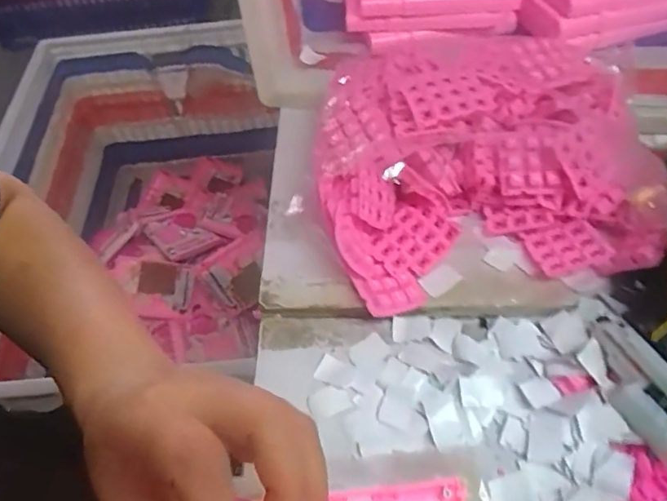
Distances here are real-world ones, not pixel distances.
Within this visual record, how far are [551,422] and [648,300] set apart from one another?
0.12 m

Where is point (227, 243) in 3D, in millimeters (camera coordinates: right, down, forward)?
(-245, -16, 1165)

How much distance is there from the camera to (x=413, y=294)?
1.247ft

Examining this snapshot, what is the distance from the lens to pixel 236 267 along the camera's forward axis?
1112 mm

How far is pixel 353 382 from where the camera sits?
0.36 m

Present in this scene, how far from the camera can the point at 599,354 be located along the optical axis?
1.149 ft

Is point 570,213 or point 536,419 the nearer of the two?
point 536,419

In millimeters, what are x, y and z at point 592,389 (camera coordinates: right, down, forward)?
(171, 92, 334)

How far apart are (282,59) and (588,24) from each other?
0.31 m

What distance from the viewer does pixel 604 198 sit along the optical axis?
0.40 m

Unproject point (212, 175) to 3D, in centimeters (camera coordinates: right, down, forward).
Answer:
(-33.7, -20.6, 139.8)

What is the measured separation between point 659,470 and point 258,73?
0.47 meters

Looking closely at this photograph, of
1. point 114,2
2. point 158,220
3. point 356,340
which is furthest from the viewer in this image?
point 114,2

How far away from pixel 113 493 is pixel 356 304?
0.709 feet

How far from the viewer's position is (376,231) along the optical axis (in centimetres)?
39.5

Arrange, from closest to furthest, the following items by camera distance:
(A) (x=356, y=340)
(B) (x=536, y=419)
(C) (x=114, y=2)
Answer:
1. (B) (x=536, y=419)
2. (A) (x=356, y=340)
3. (C) (x=114, y=2)

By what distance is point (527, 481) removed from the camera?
0.32 m

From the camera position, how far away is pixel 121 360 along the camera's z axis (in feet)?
0.90

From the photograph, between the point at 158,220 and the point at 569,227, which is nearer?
the point at 569,227

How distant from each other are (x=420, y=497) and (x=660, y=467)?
15.0 cm

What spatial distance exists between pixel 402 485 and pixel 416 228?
0.19 metres

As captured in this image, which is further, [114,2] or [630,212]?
[114,2]

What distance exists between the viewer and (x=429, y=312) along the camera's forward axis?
0.39 metres
